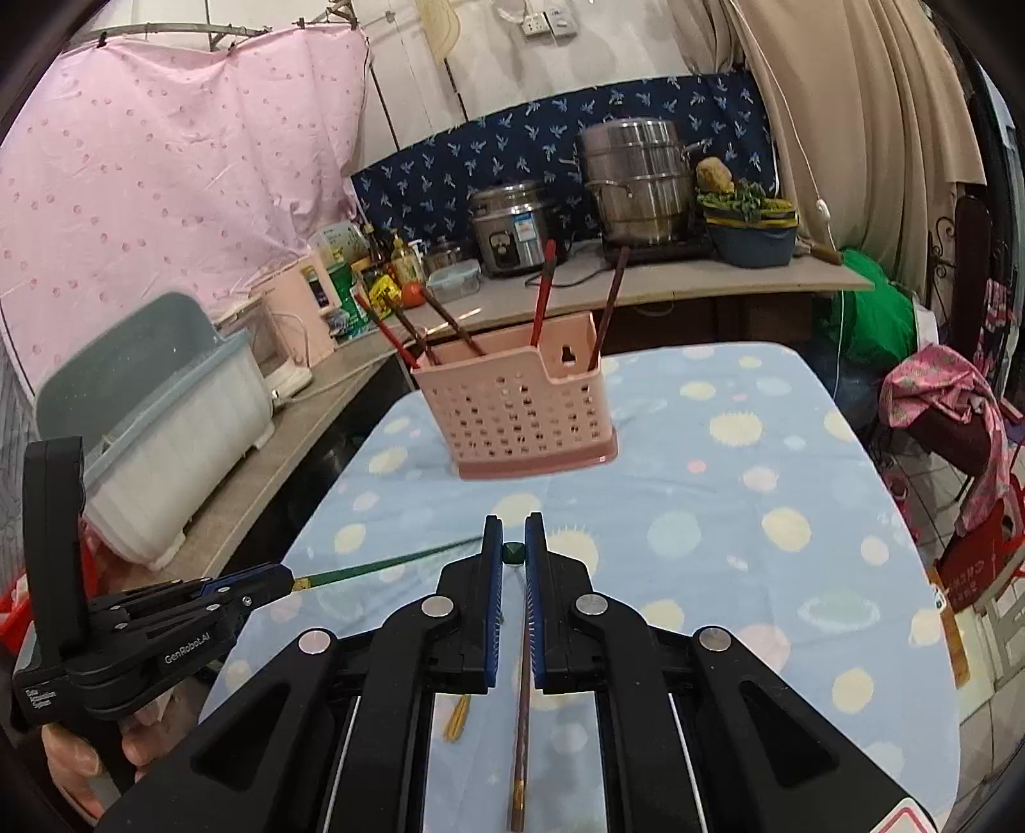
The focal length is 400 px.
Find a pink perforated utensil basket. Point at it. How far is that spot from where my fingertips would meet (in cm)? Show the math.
Where the fingertips would meet: pixel (518, 540), depth ≈ 12.9 cm
Pink perforated utensil basket: pixel (521, 409), depth ≈ 38.9 cm
Forward = object depth − fingertip depth = 38.9 − 12.9 = 26.0 cm
Right of the fingertips ≈ 0.5 cm
Down from the fingertips ≈ -5.8 cm
Distance = √(forward² + right² + down²) = √(26.0² + 0.5² + (-5.8)²) = 26.6 cm
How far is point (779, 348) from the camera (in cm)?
49.7
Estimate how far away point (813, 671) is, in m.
0.17
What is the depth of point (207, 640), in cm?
10.0
